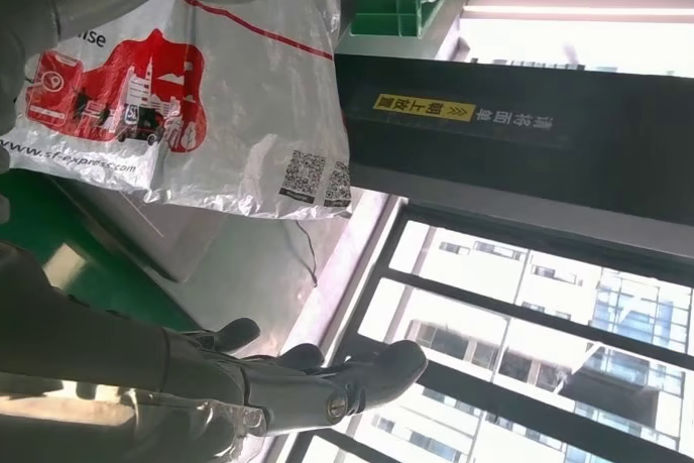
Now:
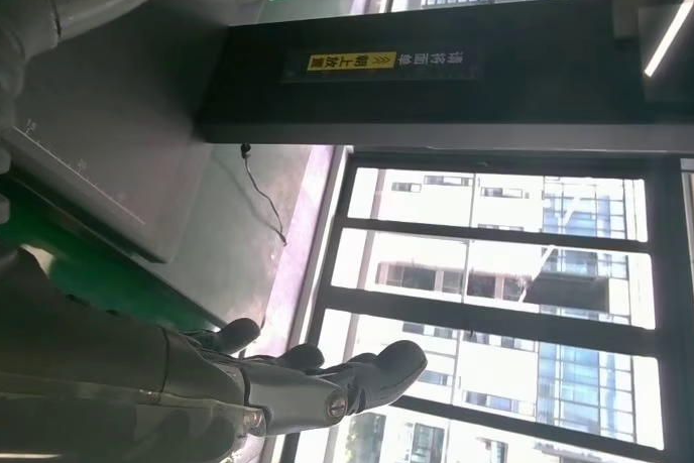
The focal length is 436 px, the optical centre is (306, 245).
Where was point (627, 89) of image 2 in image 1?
out of view
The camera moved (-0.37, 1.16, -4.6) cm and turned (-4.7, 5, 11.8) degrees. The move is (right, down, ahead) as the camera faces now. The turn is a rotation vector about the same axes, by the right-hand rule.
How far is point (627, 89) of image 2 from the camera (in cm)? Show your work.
In image 1: out of view, so can't triangulate
Depth ≈ 33.5 cm
